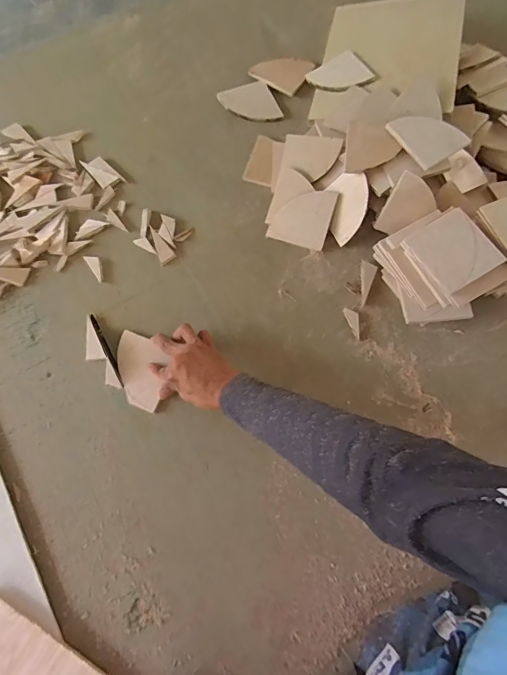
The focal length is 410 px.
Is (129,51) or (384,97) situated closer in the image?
(384,97)

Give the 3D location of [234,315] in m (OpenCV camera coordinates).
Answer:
(-0.031, -0.036, 0.655)

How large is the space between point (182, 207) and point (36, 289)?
0.277 metres

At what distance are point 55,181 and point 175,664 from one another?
2.469 feet

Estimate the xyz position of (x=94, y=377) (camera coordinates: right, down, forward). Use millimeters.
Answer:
(-241, 60, 615)

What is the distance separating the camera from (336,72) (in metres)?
0.766

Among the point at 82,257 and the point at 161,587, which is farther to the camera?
the point at 82,257

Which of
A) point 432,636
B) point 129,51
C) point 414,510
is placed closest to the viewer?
point 414,510

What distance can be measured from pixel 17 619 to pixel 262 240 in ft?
2.072

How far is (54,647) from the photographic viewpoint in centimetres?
49.4

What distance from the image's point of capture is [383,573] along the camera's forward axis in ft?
1.762

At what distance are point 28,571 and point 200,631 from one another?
236 mm

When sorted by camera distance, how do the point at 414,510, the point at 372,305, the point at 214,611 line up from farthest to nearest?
the point at 372,305 → the point at 214,611 → the point at 414,510

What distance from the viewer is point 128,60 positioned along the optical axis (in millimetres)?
810

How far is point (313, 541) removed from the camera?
1.810ft

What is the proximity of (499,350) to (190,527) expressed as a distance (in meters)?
0.540

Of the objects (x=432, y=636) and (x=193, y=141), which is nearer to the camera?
(x=432, y=636)

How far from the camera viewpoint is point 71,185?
712 millimetres

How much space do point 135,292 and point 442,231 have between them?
0.471 metres

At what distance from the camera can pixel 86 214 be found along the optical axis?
2.280 ft

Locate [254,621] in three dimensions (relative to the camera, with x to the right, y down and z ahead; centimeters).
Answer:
(0.2, 36.2, 51.7)

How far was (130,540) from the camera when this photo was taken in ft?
1.795

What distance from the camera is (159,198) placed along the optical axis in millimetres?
715
